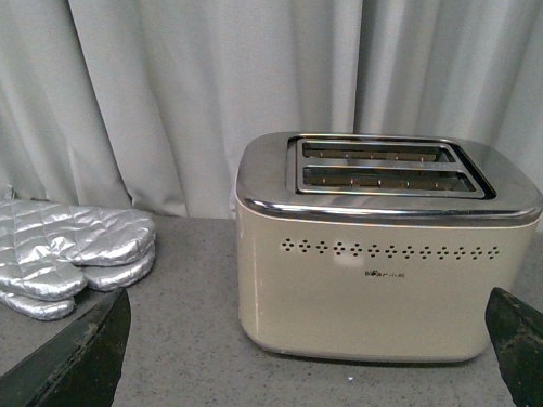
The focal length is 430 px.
Centering the tool tip on the beige toaster calls for a sideways translation of 7.9 cm right.
The beige toaster appears at a camera distance of 33.1 cm.
